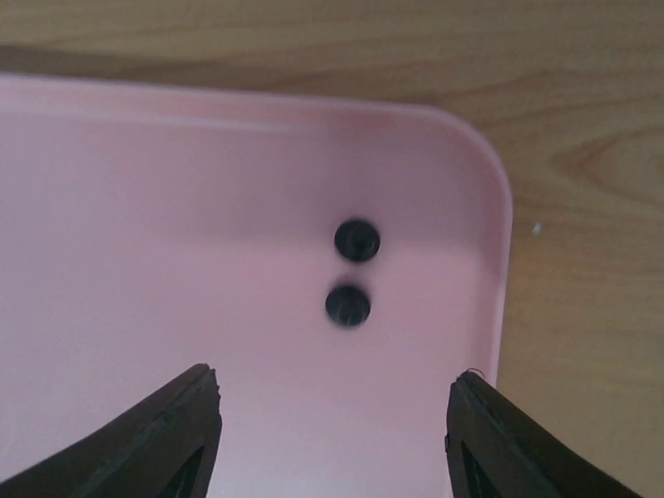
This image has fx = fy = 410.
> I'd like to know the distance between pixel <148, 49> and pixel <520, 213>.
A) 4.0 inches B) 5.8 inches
B)
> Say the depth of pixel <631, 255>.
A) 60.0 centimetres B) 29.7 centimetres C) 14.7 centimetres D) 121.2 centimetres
C)
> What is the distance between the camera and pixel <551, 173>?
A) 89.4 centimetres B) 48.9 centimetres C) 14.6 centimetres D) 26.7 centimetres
C)
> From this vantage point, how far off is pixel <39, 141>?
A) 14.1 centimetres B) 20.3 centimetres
A)
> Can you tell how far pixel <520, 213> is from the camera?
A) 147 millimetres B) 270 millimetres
A)
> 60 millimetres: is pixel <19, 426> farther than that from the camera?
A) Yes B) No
A)
